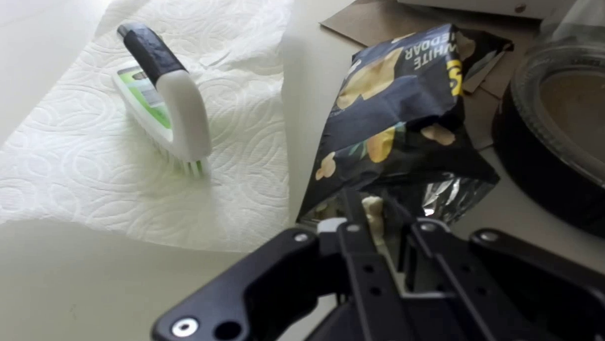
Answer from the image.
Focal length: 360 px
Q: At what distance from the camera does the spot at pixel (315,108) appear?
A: about 29 cm
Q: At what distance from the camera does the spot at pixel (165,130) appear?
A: about 22 cm
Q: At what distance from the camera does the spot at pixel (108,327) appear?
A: about 18 cm
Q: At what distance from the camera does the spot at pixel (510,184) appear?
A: about 26 cm
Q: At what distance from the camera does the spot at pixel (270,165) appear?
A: about 23 cm
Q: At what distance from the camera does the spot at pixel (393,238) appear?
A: about 14 cm
